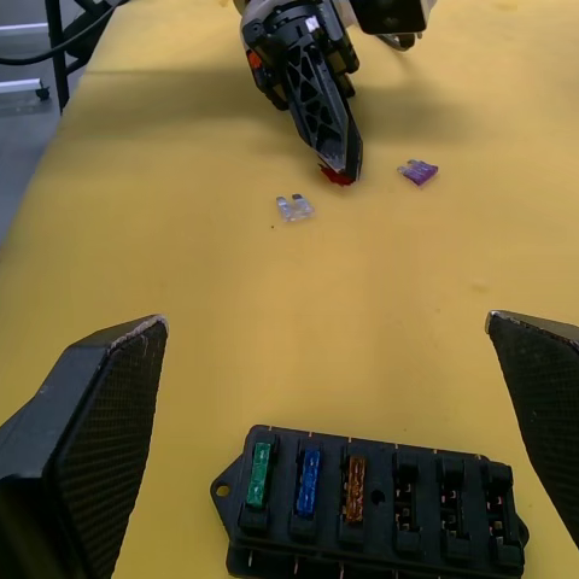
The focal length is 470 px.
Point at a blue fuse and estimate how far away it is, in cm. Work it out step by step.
Location: (311, 463)
Opposite edges: (304, 516), (312, 450)
Span in pixels = sqrt((312 - 304)^2 + (516 - 450)^2) = 66 px
Real span ≈ 2.1 cm
Distance = focal length * real span / span in pixels = 470 * 2.1 / 66 = 15.0 cm
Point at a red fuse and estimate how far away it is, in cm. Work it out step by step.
Location: (356, 469)
Opposite edges: (353, 522), (357, 456)
Span in pixels = sqrt((357 - 353)^2 + (522 - 456)^2) = 66 px
Real span ≈ 2.0 cm
Distance = focal length * real span / span in pixels = 470 * 2.0 / 66 = 14.2 cm
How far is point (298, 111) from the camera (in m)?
0.282
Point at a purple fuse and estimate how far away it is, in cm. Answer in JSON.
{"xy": [419, 171], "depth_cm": 28.7}
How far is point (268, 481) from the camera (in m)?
0.158
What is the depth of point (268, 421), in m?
0.191
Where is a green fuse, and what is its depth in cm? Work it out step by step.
Location: (255, 497)
Opposite edges: (254, 507), (262, 443)
Span in pixels = sqrt((262 - 254)^2 + (507 - 443)^2) = 64 px
Real span ≈ 2.2 cm
Distance = focal length * real span / span in pixels = 470 * 2.2 / 64 = 16.2 cm
